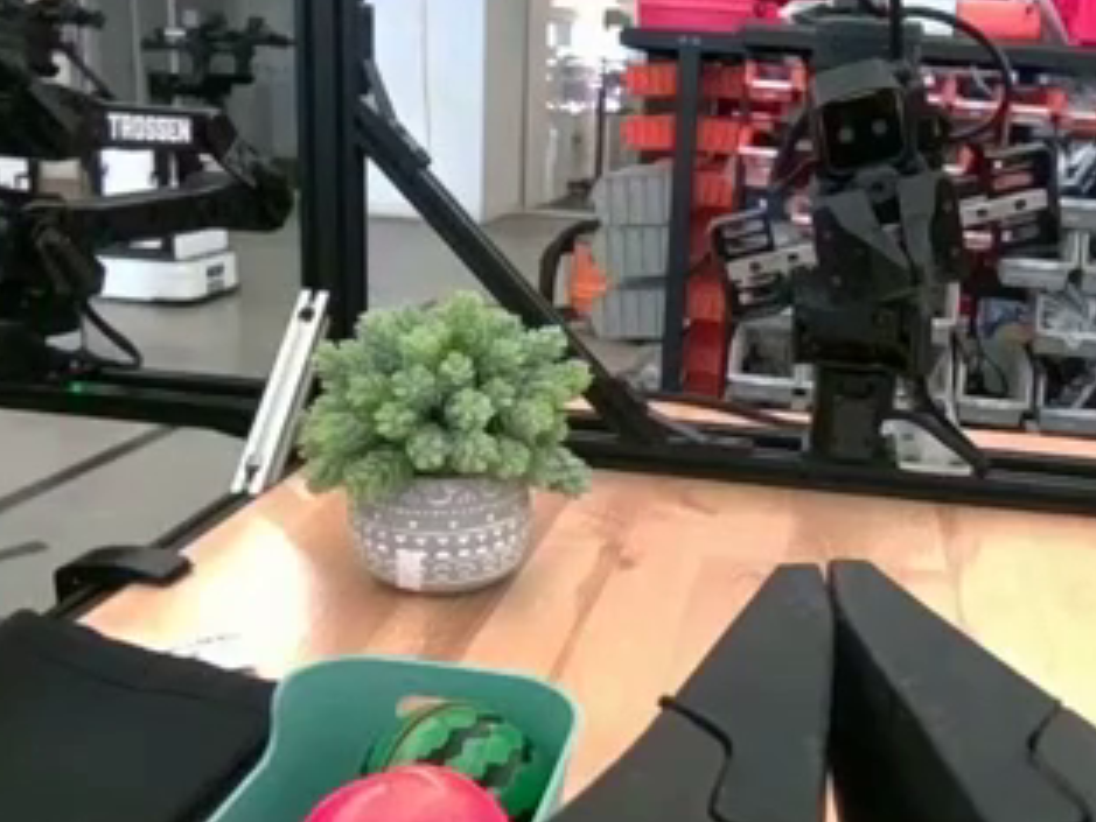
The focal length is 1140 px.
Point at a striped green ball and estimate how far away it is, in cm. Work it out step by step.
Position in the image: (449, 736)
Edge pixels: (392, 729), (543, 784)
Size in pixels = sqrt((543 - 392)**2 + (784 - 729)**2) = 161 px
True size ~ 5.0 cm
Depth = focal length * true size / size in pixels = 1140 * 5.0 / 161 = 35.4 cm
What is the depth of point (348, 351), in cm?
53.8
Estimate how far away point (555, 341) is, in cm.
58.1
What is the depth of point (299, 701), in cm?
38.0
